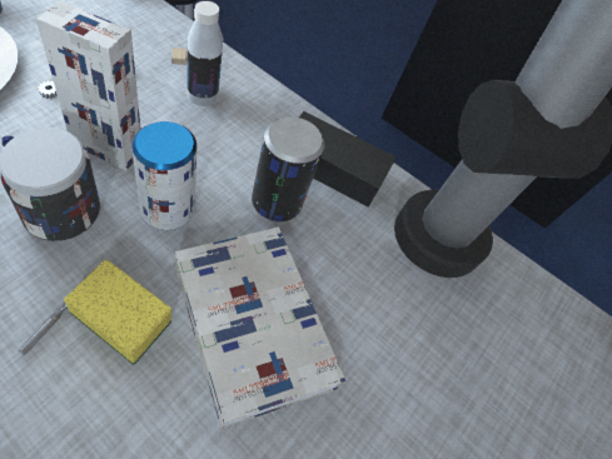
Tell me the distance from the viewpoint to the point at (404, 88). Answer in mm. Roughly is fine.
1849 millimeters.
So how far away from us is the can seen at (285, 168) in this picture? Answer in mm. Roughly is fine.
500 millimeters.
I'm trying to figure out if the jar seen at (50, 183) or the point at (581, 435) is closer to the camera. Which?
The jar seen at (50, 183).
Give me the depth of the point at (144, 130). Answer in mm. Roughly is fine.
466 millimeters.
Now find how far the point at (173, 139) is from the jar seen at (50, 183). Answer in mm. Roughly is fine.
127 millimeters.
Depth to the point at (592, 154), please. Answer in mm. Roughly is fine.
441 millimeters.
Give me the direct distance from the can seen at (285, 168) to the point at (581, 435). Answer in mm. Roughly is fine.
402 millimeters.
